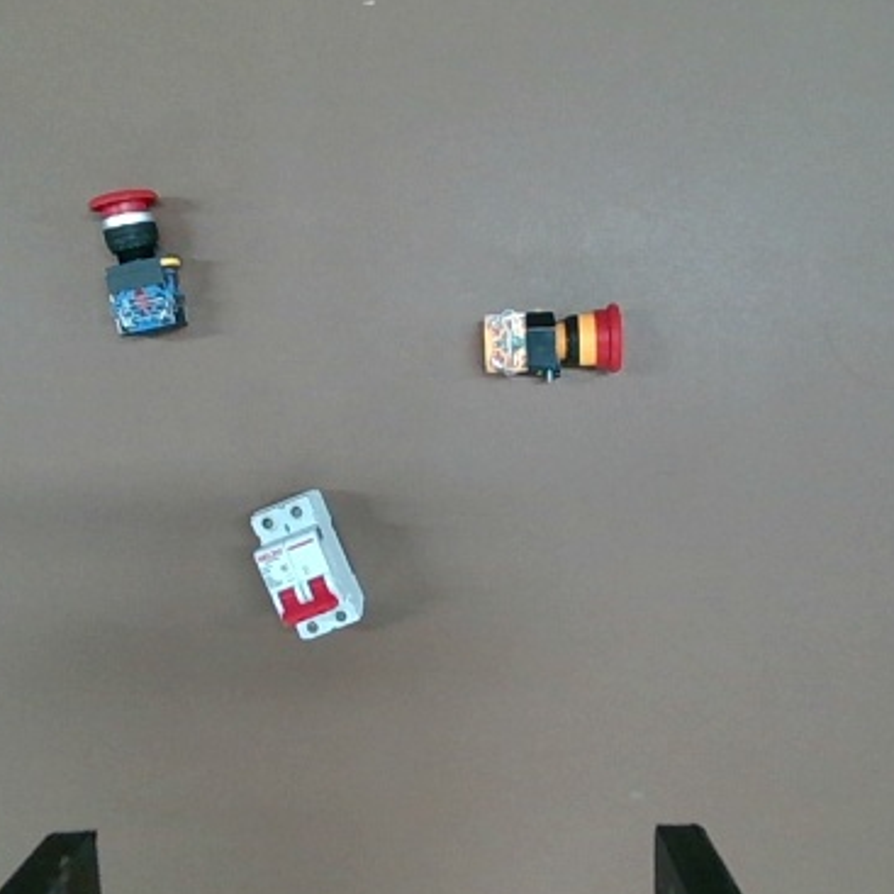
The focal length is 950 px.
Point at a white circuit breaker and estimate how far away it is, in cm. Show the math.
Location: (313, 583)
Edges: (278, 502), (331, 630)
Size in pixels = sqrt((331 - 278)^2 + (630 - 502)^2) = 139 px
Real size: about 7.7 cm
Distance = focal length * real size / size in pixels = 950 * 7.7 / 139 = 52.6 cm
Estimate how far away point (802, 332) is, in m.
0.54
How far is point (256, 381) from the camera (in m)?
0.56
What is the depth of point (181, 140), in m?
0.54
